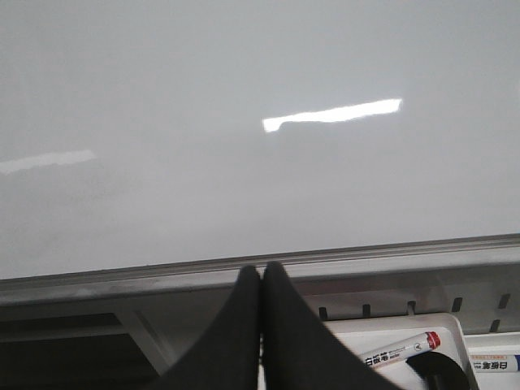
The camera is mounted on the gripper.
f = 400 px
1. is the red-capped marker at [402, 350] more right than the gripper fingers
A: Yes
B: No
A: Yes
2. how far do the fingers have to go forward to get to the red-capped marker at [402, 350]
A: 72.2 cm
B: 37.9 cm
C: 19.9 cm
C: 19.9 cm
3. The white tray at [390, 336]: how far in front of the fingers, along the direction the hand points?
A: 10.5 cm
B: 14.9 cm
C: 30.1 cm
D: 21.2 cm
D: 21.2 cm
4. In which lateral direction, left or right, does the white tray at [390, 336] sit relative to the gripper?
A: right
B: left
A: right
5. Is it an upward or downward move in the gripper's image to point at the white tray at [390, 336]?
A: down
B: up
A: down
